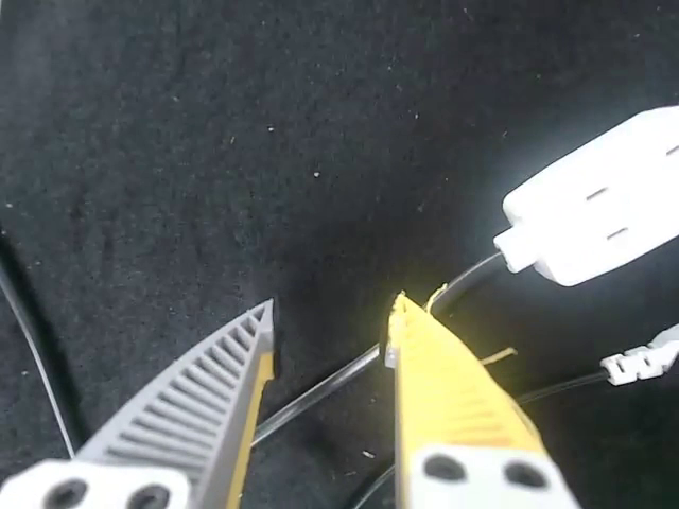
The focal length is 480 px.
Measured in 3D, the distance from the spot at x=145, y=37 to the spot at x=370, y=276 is nine centimetres.
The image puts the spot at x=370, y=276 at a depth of fourteen centimetres.
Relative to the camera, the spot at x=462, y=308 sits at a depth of fourteen centimetres.
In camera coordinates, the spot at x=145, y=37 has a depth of thirteen centimetres.
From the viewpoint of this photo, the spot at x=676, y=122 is twelve centimetres away.
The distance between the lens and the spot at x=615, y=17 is fourteen centimetres.
